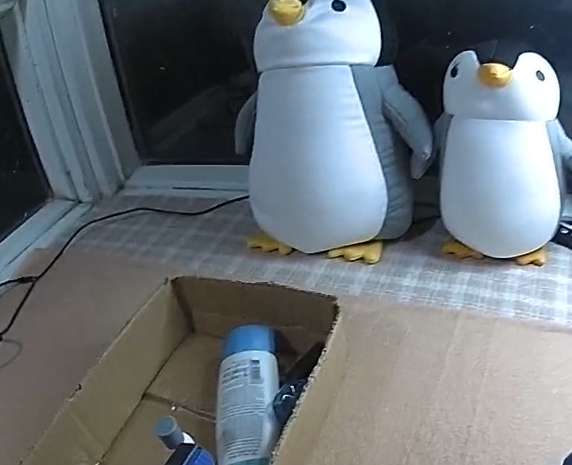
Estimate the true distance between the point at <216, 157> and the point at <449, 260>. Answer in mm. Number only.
390
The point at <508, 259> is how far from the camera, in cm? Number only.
47.8
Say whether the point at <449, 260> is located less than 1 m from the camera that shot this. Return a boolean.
true
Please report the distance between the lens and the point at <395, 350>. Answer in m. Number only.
0.402
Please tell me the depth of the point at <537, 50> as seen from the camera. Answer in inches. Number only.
18.1
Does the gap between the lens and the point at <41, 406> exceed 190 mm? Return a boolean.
true
